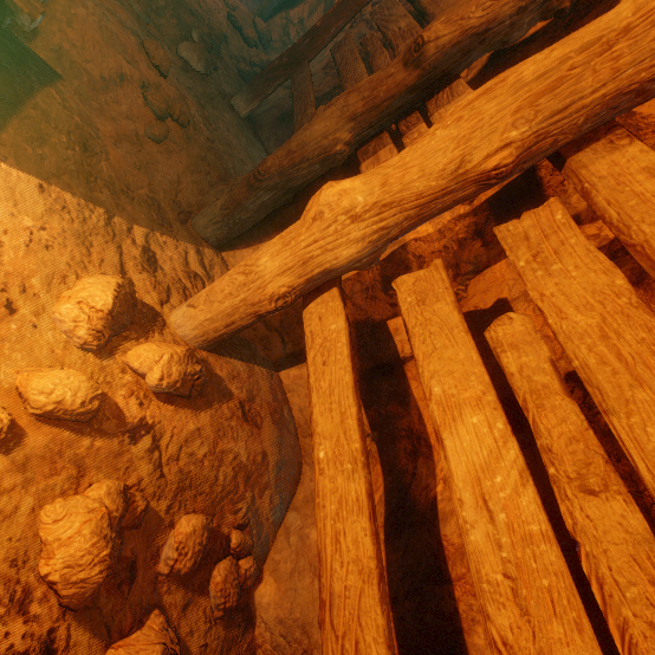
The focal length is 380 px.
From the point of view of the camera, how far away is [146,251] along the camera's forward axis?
97.7 inches

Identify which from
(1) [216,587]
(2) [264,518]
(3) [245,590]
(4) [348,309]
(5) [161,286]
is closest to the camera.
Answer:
(1) [216,587]

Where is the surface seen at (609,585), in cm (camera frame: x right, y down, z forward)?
(68, 63, 93)

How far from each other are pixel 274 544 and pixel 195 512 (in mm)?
606

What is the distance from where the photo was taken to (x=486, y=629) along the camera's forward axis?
1.01 metres

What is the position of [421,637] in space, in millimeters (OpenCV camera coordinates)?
(394, 1318, 1570)

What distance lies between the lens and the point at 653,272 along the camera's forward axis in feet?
4.15

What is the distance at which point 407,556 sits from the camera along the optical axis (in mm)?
1767

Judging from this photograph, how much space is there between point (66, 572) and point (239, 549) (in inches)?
36.0

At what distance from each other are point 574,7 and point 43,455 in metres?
3.80

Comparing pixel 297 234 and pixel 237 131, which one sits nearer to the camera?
pixel 297 234

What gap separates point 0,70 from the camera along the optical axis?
194cm

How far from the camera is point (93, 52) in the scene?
274 centimetres

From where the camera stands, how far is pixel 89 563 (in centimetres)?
129

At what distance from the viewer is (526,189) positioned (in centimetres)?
227

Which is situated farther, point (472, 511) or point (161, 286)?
point (161, 286)

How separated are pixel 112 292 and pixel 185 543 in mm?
1269

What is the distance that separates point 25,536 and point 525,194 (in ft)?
9.33

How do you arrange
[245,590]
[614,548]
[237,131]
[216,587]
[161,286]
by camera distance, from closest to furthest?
1. [614,548]
2. [216,587]
3. [245,590]
4. [161,286]
5. [237,131]

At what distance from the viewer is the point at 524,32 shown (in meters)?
2.31

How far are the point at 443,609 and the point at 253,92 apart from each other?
531 cm

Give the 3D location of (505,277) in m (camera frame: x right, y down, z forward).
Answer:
(0.99, -0.28, 2.20)

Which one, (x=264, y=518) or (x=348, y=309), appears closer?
(x=264, y=518)
